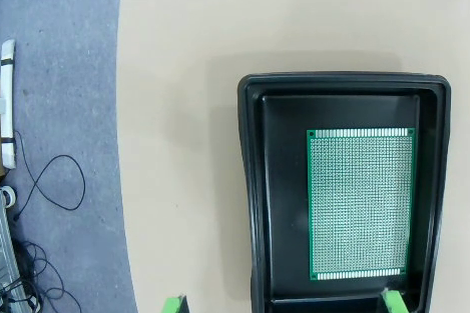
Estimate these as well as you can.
- the green BCB at (361, 205) width (real): 8 centimetres.
- the green BCB at (361, 205) camera depth: 26 centimetres.
